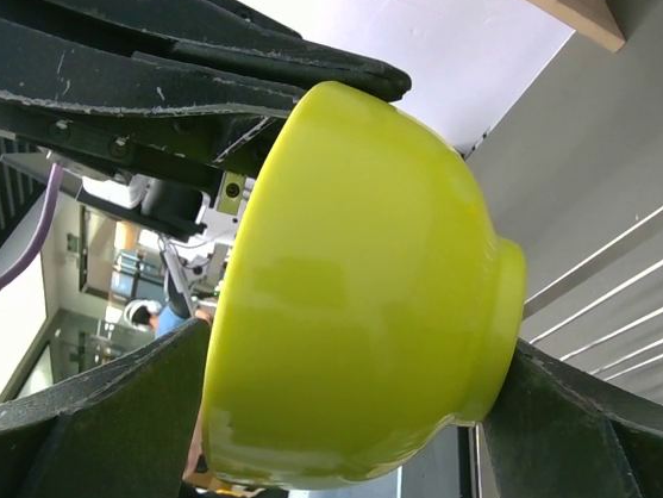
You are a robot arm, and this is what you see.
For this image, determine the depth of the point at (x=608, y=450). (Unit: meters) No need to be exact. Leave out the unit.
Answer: 0.07
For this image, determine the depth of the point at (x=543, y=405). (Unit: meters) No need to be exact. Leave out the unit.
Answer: 0.09
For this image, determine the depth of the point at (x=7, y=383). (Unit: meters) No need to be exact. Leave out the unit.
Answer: 4.42
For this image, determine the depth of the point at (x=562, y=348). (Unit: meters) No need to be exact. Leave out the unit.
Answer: 0.41
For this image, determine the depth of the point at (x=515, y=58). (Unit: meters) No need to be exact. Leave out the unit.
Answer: 0.70
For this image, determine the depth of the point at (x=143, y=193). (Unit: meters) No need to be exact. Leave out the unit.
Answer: 0.52
